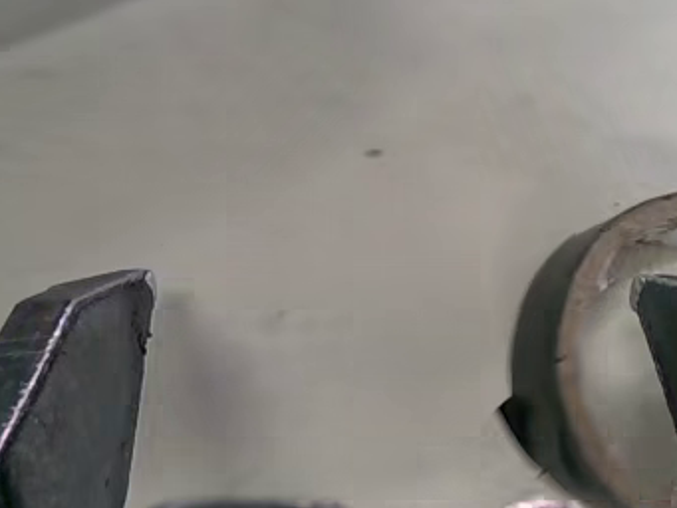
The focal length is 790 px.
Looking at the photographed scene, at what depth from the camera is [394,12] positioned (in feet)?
0.42

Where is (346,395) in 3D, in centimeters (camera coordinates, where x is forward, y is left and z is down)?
(11.6, -0.1, 2.1)

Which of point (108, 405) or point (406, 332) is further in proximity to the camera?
point (406, 332)

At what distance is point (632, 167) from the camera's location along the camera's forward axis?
0.443ft

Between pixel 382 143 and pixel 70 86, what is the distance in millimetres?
48

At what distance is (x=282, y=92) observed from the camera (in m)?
0.12

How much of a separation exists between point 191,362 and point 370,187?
3.9 centimetres

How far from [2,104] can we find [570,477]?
100 millimetres

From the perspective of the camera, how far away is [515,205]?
0.424ft

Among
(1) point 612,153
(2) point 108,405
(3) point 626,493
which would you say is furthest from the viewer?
(1) point 612,153

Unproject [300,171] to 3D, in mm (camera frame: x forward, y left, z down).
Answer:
(122, 6, -13)

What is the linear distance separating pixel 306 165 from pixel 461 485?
54mm

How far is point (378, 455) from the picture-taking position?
11.5cm

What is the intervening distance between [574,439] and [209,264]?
0.197 ft

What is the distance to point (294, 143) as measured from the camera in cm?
12.3

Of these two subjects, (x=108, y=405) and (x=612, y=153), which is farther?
(x=612, y=153)

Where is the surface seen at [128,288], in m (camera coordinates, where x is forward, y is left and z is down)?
(0.091, 0.025, 0.004)

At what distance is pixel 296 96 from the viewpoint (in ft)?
0.41

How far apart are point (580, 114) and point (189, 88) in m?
0.07

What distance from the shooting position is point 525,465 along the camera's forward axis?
0.392 ft

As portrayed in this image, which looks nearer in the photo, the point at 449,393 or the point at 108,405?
the point at 108,405

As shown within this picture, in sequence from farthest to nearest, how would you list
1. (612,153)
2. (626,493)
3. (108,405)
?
(612,153)
(626,493)
(108,405)

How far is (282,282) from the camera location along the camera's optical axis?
0.12 m
